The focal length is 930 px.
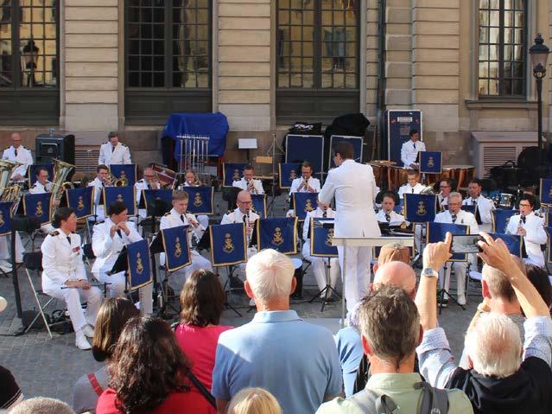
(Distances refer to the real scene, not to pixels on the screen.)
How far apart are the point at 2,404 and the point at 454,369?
2.39m

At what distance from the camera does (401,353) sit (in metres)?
4.02

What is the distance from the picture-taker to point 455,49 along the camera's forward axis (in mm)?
25608

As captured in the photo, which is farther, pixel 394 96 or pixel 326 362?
pixel 394 96

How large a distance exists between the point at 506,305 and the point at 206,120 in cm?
1956

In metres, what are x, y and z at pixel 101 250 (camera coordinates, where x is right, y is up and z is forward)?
(-2.31, -0.57, 12.31)

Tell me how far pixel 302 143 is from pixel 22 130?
24.4 ft

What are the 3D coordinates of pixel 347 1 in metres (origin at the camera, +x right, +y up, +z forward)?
(2.01, 5.77, 26.18)

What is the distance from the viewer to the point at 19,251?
594 inches

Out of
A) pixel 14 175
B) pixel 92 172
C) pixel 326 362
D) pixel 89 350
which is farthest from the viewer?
pixel 92 172

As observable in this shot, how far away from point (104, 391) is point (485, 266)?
219 centimetres

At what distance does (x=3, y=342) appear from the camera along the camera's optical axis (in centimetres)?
1133

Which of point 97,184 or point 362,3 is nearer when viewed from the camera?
point 97,184

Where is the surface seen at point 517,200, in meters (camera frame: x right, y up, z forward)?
(5.09, 0.15, 19.66)

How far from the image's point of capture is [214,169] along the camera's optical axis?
2346 centimetres

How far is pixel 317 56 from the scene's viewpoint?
26211mm

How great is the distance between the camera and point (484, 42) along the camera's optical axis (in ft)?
87.3

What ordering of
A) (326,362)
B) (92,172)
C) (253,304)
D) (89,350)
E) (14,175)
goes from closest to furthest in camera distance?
1. (326,362)
2. (89,350)
3. (253,304)
4. (14,175)
5. (92,172)

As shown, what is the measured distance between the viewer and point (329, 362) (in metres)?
5.01

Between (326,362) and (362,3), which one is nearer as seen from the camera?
(326,362)

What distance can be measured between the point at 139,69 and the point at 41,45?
2.70m

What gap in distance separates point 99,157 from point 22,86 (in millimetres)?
4026

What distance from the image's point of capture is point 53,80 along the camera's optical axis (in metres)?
25.3
